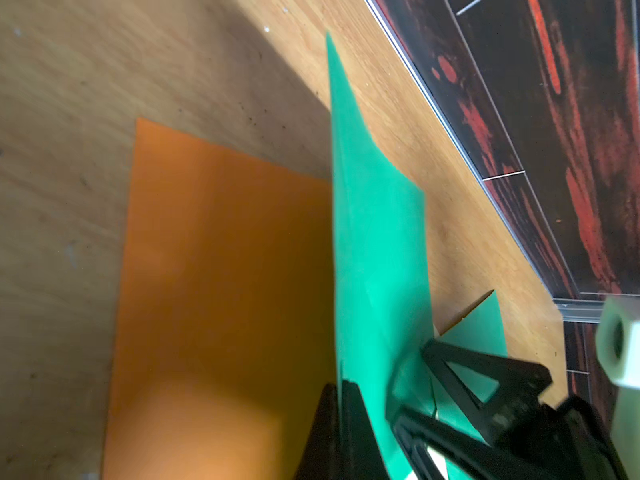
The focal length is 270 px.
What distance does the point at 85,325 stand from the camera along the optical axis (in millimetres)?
88

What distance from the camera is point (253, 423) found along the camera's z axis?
0.384ft

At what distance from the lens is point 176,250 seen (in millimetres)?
107

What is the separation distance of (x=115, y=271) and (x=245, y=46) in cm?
11.6

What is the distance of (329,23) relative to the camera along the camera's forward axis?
0.187m

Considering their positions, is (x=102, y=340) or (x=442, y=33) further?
(x=442, y=33)

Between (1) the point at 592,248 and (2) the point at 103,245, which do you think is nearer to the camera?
(2) the point at 103,245

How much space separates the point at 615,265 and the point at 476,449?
23.39 inches

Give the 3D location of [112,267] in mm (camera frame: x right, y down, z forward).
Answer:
(-69, 9, 94)

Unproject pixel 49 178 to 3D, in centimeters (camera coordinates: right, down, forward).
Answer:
(-8.3, -1.8, 8.8)

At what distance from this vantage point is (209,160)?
0.394 ft

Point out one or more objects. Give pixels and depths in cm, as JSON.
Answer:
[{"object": "orange paper", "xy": [217, 291], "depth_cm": 11.5}]

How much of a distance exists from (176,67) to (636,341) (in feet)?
0.715

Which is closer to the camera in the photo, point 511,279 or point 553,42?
point 553,42

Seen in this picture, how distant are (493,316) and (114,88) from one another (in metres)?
0.384

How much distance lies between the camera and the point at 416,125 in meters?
0.252

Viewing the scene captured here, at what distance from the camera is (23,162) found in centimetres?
8.5

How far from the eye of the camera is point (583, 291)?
0.584 m
